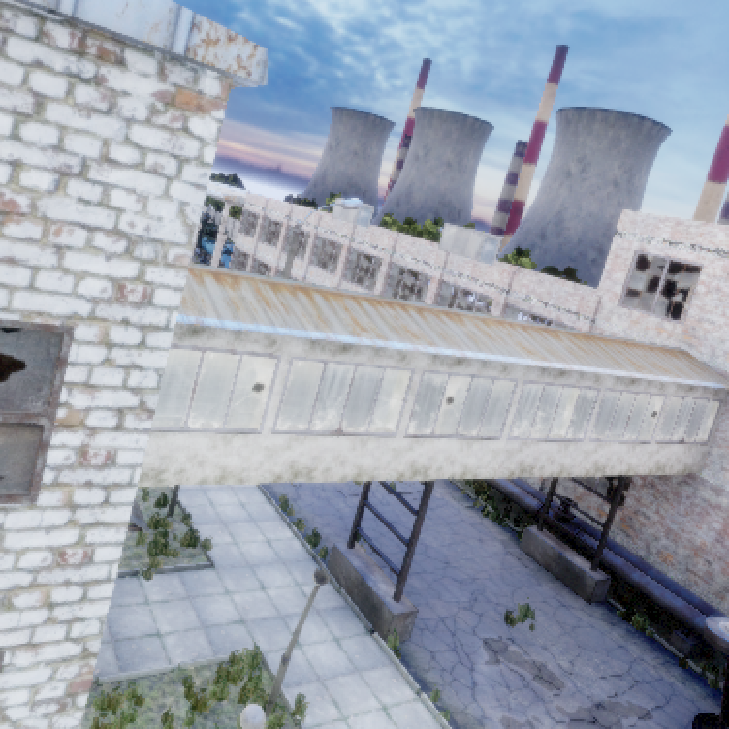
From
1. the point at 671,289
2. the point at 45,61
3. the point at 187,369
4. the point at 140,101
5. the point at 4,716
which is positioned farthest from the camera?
the point at 671,289

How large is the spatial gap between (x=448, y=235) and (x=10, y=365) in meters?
28.9

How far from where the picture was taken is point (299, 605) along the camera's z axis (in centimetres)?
1660

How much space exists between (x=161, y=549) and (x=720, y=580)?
1685cm

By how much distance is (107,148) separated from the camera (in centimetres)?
615

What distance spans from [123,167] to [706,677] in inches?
799

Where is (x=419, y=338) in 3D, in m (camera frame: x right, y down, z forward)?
(1.13, -0.64, 13.22)

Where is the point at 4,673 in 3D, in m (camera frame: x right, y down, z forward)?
(-4.28, 3.58, 7.71)

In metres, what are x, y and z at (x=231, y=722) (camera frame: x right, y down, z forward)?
(-2.58, 6.62, 12.77)

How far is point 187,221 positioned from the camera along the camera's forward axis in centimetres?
690

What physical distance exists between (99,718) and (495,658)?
31.3 ft

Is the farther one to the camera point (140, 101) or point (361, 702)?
point (361, 702)

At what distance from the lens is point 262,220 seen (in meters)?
49.1

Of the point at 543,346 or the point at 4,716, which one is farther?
the point at 543,346

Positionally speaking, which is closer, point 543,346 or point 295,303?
point 295,303

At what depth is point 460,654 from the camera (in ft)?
55.0

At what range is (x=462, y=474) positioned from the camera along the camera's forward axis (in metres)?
15.1

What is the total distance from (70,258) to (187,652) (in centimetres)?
1047

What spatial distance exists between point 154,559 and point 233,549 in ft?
8.73

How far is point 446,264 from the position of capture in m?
31.5

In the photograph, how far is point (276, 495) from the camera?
21.6 meters

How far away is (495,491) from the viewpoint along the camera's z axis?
27.6m

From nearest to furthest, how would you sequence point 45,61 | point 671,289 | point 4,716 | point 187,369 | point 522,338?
point 45,61 < point 4,716 < point 187,369 < point 522,338 < point 671,289
